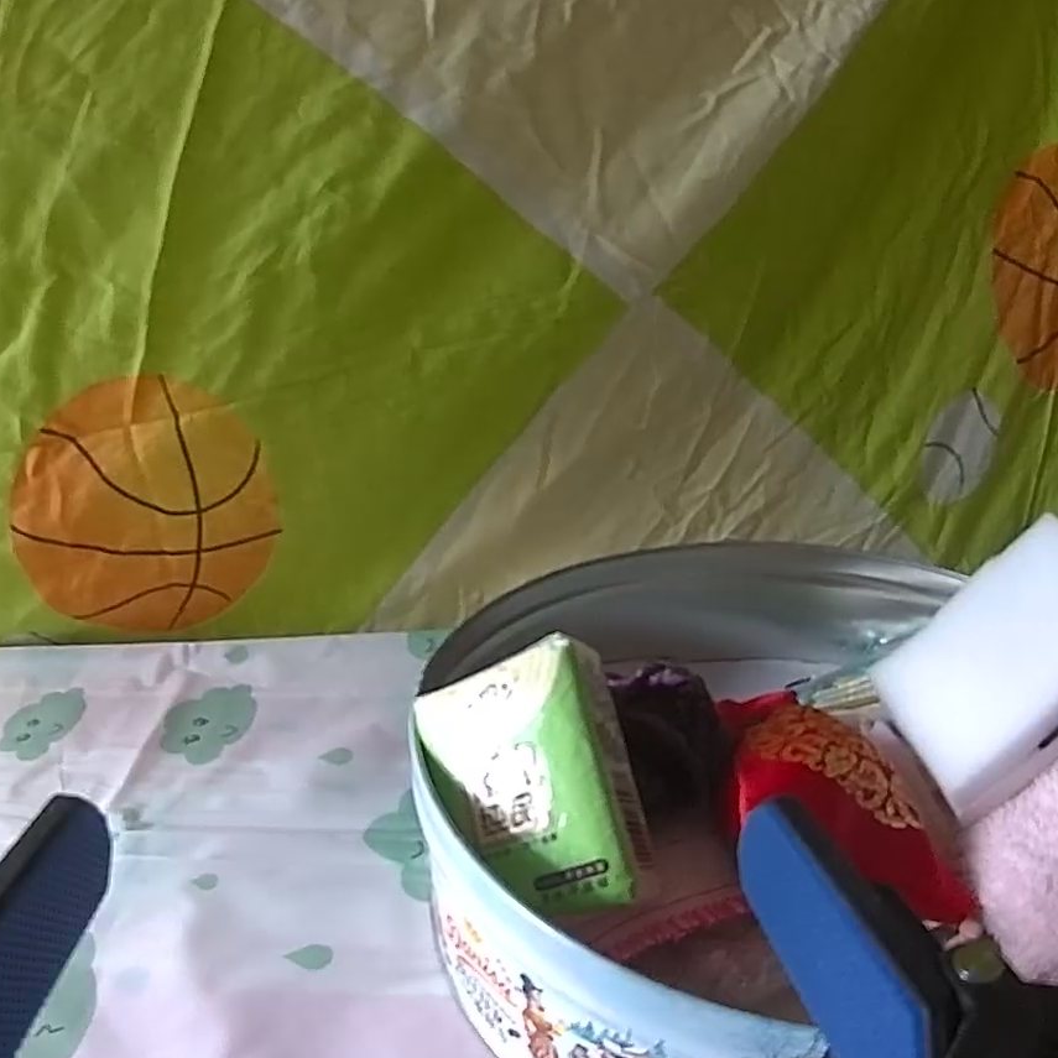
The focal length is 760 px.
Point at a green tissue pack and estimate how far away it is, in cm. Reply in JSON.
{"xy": [545, 770], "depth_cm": 17.5}
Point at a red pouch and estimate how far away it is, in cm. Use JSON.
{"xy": [829, 770], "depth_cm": 16.9}
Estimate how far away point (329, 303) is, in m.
0.318
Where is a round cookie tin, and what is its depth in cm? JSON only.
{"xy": [569, 1042], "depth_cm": 14.0}
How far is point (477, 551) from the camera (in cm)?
40.1
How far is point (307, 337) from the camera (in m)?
0.325
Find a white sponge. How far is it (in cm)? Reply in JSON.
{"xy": [1021, 658], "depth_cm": 16.4}
